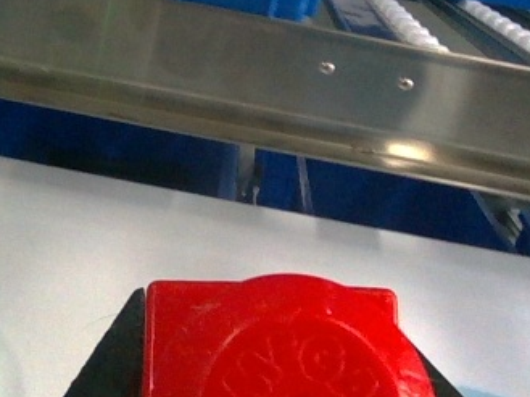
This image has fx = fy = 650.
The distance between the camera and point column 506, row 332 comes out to 52.3 centimeters.
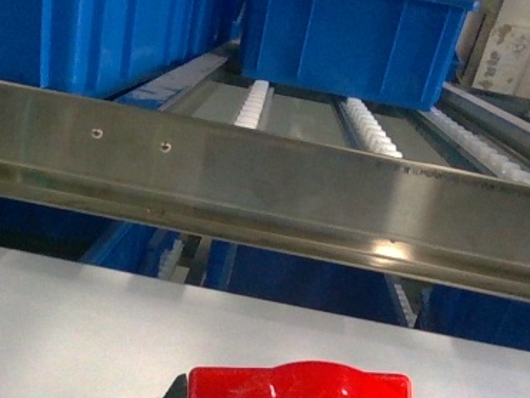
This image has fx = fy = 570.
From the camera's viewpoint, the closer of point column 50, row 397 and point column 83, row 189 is point column 50, row 397.
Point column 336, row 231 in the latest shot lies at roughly 48.8 centimeters from the camera.
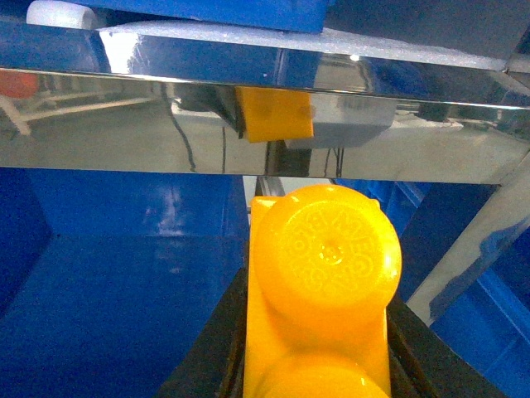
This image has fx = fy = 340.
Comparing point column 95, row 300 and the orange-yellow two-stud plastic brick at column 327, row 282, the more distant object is point column 95, row 300.
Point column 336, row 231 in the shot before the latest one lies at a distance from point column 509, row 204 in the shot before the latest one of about 13.8 centimeters.
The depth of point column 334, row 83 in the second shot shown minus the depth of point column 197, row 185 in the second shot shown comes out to 46.6 centimeters.
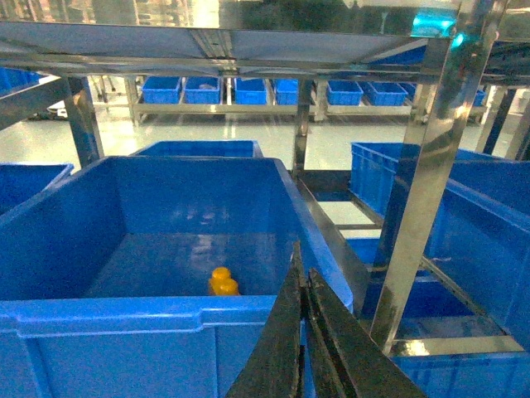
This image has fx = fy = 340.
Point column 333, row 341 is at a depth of 7.1 centimeters.
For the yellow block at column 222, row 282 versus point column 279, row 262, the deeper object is point column 279, row 262.
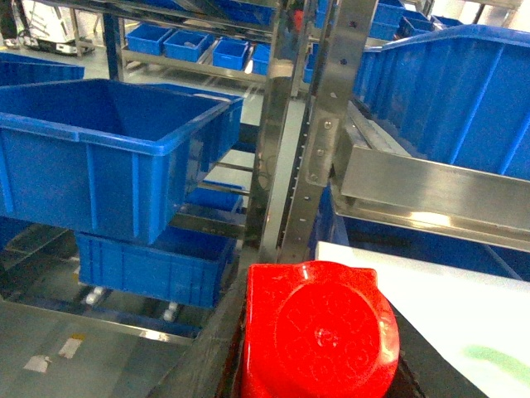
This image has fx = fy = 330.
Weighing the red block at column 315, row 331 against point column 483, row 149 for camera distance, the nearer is the red block at column 315, row 331.
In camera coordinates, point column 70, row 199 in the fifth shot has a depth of 49.4 centimeters.
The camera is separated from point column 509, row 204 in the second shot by 47.3 centimeters.
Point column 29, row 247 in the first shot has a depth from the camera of 46.7 centimeters.
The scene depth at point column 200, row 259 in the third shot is 57.6 centimeters.
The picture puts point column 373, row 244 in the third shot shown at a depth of 6.7 centimeters.
